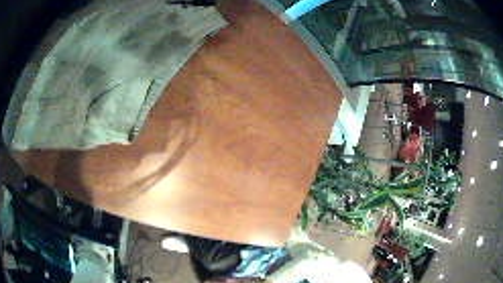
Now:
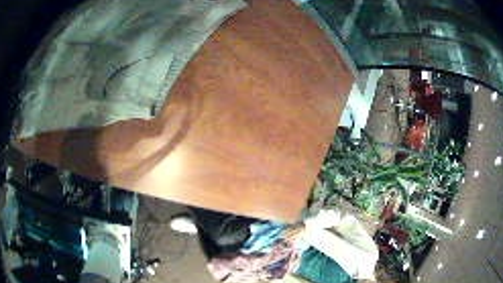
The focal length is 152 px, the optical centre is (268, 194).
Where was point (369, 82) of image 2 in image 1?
[361, 99]
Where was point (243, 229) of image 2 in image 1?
[233, 254]
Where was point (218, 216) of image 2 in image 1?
[207, 242]
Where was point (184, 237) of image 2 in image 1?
[176, 255]
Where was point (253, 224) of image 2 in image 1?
[243, 250]
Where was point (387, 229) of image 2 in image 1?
[385, 244]
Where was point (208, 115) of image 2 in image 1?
[189, 139]
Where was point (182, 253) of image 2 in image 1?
[174, 272]
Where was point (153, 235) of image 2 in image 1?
[145, 253]
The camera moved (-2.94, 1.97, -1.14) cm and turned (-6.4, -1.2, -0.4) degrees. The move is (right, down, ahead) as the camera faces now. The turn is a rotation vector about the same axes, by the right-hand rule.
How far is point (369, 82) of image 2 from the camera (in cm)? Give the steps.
Match in image 1: (361, 99)
Lens distortion: too large to triangulate
Estimated depth ≈ 93.0 cm
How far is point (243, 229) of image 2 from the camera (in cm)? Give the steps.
Match in image 1: (233, 254)
Lens distortion: small
Corrected for the turn = (233, 254) rotated by (6.4, 1.2, 0.4) degrees = (237, 235)
Disparity in x = 237 − 243 = -6 px, too small to triangulate
Estimated depth ≈ 62.8 cm
